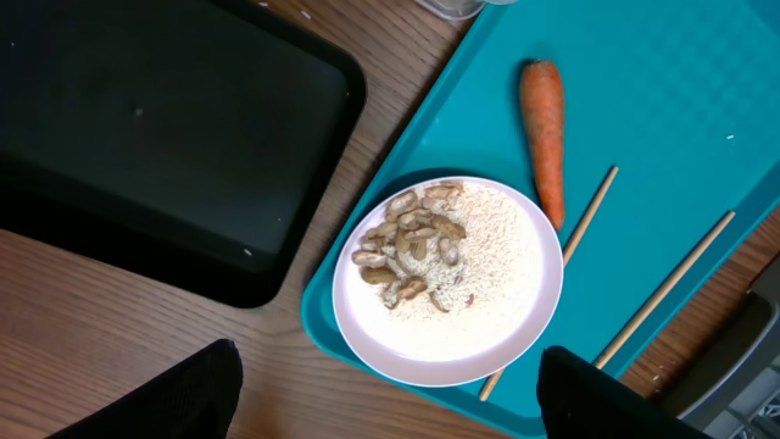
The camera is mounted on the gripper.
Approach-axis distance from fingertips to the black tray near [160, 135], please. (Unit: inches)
7.7

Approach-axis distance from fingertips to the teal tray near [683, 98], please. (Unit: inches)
9.7

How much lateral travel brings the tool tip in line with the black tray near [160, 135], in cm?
15.8 left

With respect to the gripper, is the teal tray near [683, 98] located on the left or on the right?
right

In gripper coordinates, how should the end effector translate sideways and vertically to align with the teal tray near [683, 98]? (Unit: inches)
8.9 right / 0.9 up

